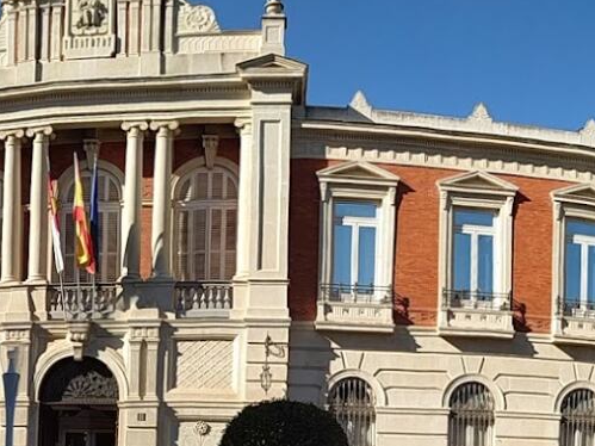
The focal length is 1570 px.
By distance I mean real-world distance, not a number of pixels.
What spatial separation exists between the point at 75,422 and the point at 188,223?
16.6 feet

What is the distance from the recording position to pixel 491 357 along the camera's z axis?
1319 inches

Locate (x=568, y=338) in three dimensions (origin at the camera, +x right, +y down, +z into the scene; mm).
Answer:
(5868, 2494, 33818)

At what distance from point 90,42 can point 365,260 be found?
24.9ft

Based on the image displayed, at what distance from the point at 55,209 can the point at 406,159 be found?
7529 millimetres

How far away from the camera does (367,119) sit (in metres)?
33.4

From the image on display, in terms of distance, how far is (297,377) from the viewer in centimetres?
3231

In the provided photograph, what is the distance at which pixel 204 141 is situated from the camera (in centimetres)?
3350

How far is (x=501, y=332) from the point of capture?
33.2 m

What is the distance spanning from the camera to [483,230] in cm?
3409

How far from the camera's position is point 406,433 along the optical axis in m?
32.7

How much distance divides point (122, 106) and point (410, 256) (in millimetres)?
6898

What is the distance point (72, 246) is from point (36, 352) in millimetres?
2548

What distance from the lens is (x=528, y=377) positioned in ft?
111

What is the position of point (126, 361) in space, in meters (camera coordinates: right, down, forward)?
(-3.53, 2.88, 32.47)

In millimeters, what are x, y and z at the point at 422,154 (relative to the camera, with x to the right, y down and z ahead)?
(2690, -1472, 33606)

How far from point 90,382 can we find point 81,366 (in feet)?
1.24

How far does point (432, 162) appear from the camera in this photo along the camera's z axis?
33663mm
